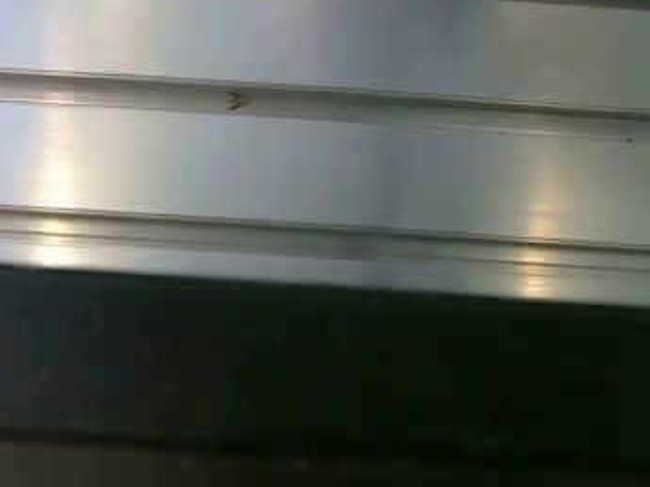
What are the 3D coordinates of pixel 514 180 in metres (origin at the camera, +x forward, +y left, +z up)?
(0.225, -0.054, 0.018)

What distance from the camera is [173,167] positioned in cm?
21.6

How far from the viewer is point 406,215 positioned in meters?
0.221

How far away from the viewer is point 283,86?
221mm

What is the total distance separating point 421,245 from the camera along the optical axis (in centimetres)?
22.3

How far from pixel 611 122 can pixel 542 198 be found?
3.1cm

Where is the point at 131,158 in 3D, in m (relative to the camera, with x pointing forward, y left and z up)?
(0.215, 0.056, 0.024)

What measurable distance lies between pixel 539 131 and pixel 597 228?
0.033 meters

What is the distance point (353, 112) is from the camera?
0.224m

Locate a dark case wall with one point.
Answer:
(256,400)

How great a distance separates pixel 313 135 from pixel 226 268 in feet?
0.151

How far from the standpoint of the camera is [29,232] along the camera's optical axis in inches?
8.27

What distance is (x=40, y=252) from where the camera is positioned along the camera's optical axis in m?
0.208

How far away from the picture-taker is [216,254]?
0.702 ft
